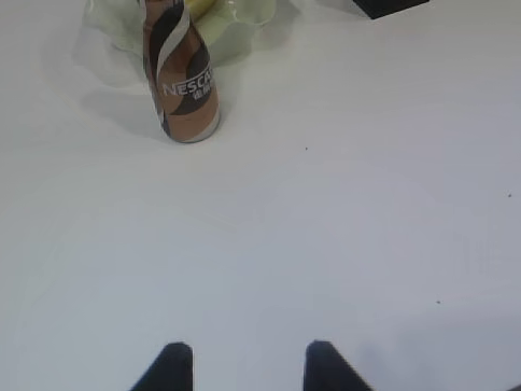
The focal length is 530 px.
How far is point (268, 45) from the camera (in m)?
0.576
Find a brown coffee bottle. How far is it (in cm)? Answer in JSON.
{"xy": [178, 69], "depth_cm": 43.5}
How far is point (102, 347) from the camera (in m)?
0.379
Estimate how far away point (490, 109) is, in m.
0.474
